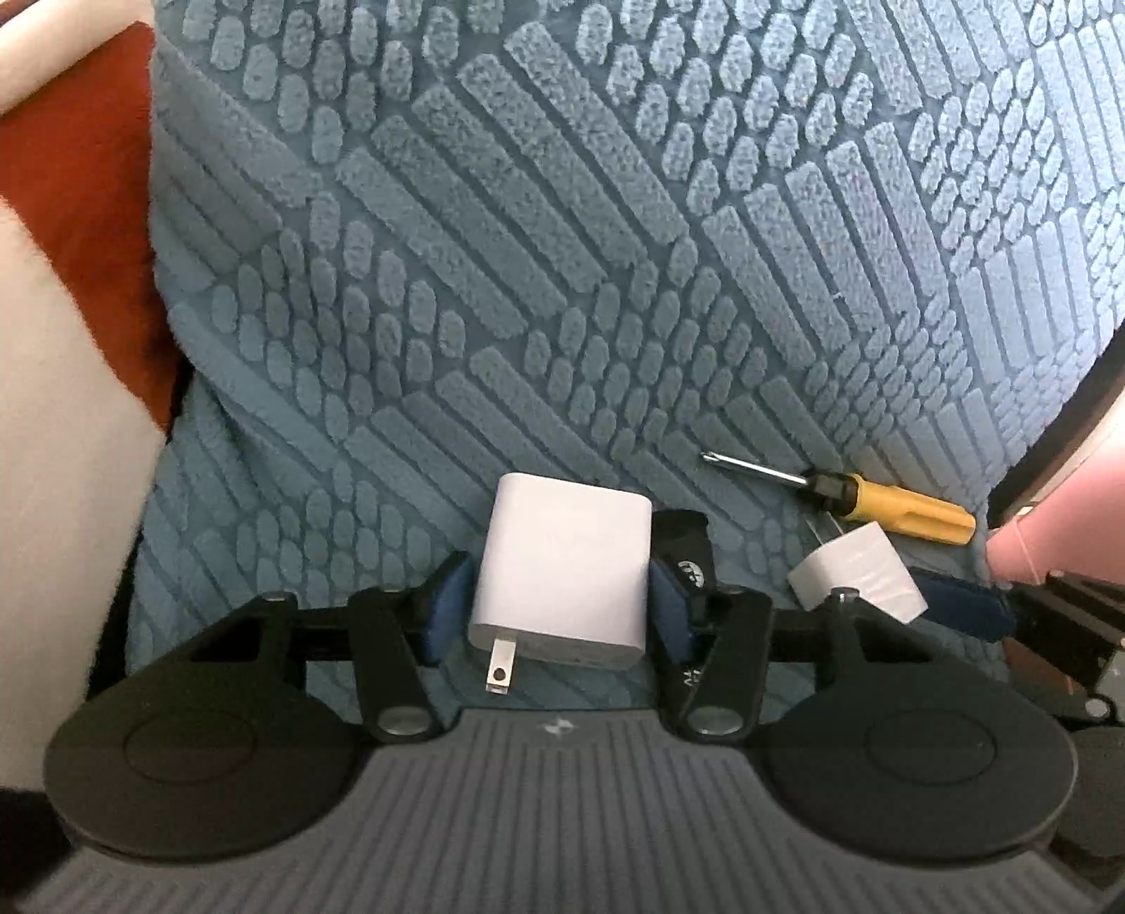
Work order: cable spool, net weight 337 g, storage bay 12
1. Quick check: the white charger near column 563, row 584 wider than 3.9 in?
No
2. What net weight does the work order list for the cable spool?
The work order lists a net weight of 337 g.
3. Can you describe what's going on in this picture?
A black and grey gripper reaches over a blue cloth with a raised pattern of bars and ovals, with a white plug-in charger between its fingers. To the right are a screwdriver with a yellow handle and a smaller white plug, and a dark item lies partly hidden behind the fingers. Part of another gripper and something pink show at the right edge, with red and cream fabric on the left.
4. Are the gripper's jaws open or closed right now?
The jaws are partly open, with a gap between the two fingers.
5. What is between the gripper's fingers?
A white power adapter
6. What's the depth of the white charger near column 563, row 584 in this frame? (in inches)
~5.3 in
